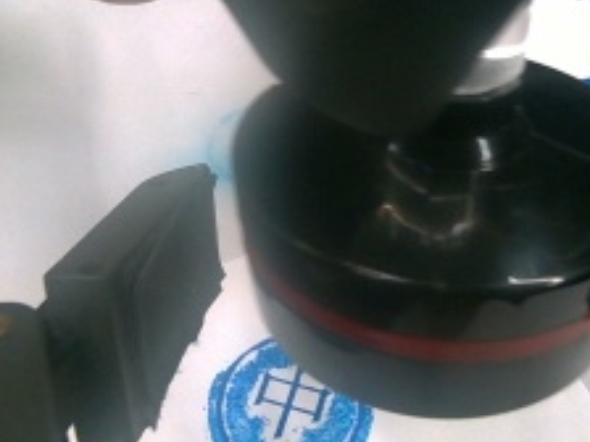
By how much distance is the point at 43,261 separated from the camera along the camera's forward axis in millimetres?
189

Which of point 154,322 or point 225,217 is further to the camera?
point 225,217

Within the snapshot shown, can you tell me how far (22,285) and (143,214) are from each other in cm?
12.0

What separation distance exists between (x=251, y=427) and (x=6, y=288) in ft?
0.28

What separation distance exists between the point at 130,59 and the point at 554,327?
22.3 cm

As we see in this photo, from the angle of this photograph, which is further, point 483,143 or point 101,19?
point 101,19

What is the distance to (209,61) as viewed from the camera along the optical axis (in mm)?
253

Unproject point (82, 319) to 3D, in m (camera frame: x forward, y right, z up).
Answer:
(0.069, -0.024, -0.011)

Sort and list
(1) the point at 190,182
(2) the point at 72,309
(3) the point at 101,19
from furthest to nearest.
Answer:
(3) the point at 101,19 > (1) the point at 190,182 > (2) the point at 72,309

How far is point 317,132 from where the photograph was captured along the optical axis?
94mm

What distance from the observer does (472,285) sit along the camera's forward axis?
0.244 feet

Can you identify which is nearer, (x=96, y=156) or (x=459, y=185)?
(x=459, y=185)

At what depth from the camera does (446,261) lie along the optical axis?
0.251 ft

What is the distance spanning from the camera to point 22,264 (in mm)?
188

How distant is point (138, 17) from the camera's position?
0.898 ft

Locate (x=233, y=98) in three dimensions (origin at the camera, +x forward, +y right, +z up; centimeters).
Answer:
(23.8, -2.5, 5.1)

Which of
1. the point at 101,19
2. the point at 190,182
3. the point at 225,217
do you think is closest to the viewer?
the point at 190,182

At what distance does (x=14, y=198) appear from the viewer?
20.5 centimetres

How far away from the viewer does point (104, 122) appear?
0.23 meters

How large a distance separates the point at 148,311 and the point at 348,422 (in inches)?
3.81

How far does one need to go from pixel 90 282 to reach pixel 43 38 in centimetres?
23.1

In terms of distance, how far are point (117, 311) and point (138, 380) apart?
1.0cm

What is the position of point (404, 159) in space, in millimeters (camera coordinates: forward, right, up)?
(85, 17, 9)
